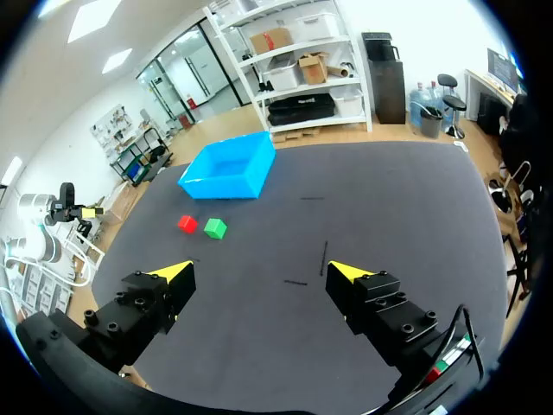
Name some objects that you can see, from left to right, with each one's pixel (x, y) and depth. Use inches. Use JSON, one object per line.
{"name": "cardboard box", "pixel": [117, 207], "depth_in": 97.3}
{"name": "red cube", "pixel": [187, 223], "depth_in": 15.7}
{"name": "green cube", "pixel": [215, 228], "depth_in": 13.8}
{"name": "blue plastic bin", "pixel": [238, 168], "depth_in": 20.2}
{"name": "black bag", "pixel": [296, 109], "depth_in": 67.3}
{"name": "cardboard box", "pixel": [313, 66], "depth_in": 46.4}
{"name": "white metal shelf", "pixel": [333, 81], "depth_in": 49.7}
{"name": "white metal shelf", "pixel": [336, 119], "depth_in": 62.1}
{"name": "black cabinet", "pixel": [387, 76], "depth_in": 43.3}

